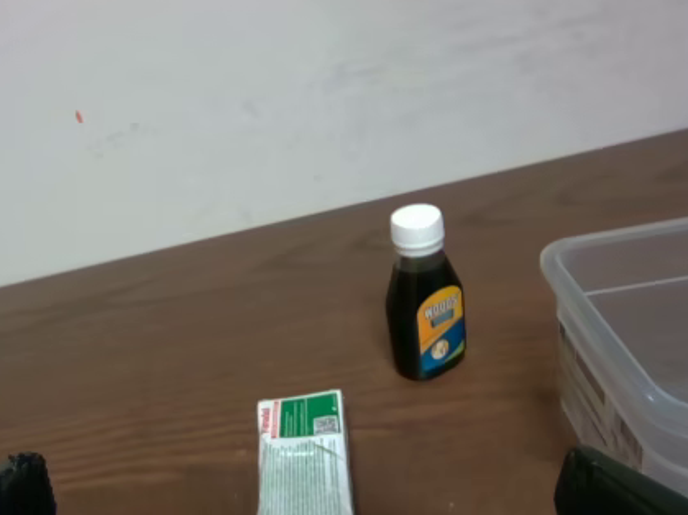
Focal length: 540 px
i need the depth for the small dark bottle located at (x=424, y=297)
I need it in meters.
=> That's 0.32 m.
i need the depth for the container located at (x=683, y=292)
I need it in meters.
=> That's 0.28 m.
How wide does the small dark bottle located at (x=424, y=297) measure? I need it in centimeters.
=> roughly 4 cm
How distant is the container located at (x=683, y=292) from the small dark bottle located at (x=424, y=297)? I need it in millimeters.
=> About 134 mm, straight-line.
